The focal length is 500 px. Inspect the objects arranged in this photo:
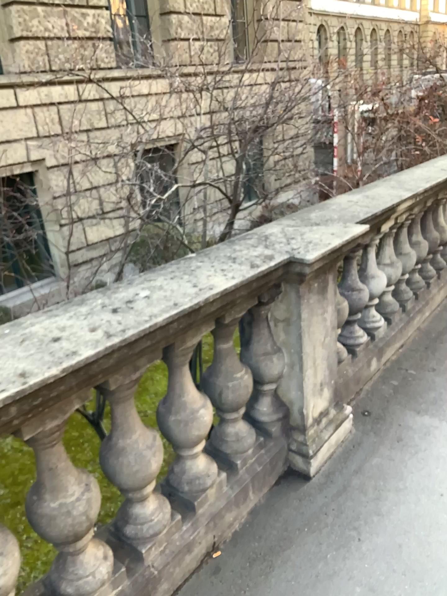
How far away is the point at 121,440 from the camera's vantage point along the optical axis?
4.99ft

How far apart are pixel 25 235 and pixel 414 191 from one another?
2.00 meters

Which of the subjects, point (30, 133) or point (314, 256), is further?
point (30, 133)

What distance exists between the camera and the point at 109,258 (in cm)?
226

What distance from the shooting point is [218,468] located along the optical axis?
6.46 feet

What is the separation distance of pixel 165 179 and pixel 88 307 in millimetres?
999

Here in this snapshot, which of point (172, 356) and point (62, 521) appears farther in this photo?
point (172, 356)

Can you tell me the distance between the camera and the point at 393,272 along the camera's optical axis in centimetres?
316

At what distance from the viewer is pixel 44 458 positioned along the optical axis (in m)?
1.33

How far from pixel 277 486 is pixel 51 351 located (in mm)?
1381

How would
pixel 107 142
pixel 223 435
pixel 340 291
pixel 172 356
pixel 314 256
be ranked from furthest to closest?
pixel 340 291, pixel 107 142, pixel 223 435, pixel 314 256, pixel 172 356

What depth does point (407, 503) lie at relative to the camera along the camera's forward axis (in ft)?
6.68

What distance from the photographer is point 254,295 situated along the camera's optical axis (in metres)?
1.80

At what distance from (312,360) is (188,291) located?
0.89 meters

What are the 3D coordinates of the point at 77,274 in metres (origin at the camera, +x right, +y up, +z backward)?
(-0.68, 0.08, -2.34)

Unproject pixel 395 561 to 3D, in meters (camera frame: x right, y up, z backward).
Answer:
(0.62, -0.97, -1.79)

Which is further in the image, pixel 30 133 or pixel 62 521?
pixel 30 133

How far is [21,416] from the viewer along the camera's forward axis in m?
1.09

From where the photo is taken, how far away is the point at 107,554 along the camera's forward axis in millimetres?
1525

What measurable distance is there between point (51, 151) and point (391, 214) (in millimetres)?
1618

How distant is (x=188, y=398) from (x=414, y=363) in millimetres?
1915

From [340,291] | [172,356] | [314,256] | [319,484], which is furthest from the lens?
[340,291]

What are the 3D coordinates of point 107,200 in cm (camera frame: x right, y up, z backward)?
(-53, 42, -231)
